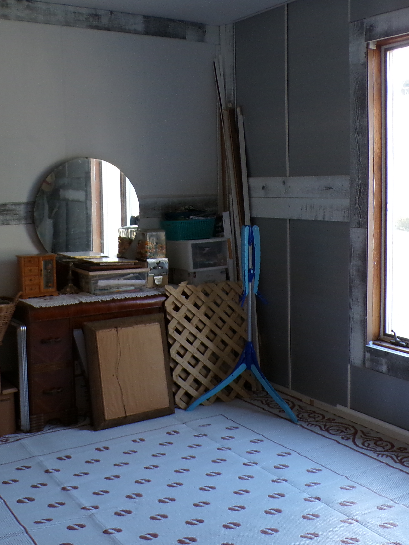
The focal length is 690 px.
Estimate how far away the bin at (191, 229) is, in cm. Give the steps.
Edge pixels: (161, 227), (214, 224)
Physical size ≈ 36.0 cm
Size in pixels = sqrt((214 - 161)^2 + (227 - 224)^2) = 53 px
Depth = focal length * physical size / size in pixels = 690 * 36.0 / 53 = 468.7 cm
